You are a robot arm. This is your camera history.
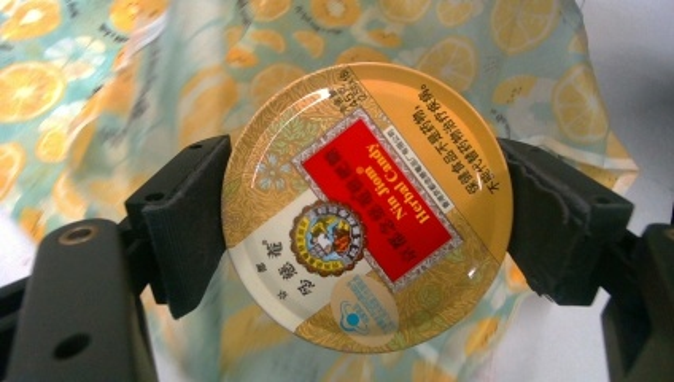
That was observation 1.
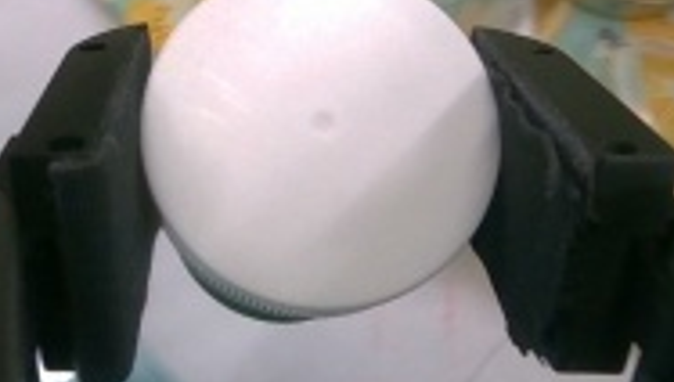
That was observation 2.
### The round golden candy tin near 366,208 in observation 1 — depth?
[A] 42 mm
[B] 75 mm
[B] 75 mm

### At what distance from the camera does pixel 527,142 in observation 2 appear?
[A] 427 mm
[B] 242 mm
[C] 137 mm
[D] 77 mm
[D] 77 mm

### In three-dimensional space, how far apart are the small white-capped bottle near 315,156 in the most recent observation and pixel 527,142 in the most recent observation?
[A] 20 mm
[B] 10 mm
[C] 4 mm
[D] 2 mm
[A] 20 mm

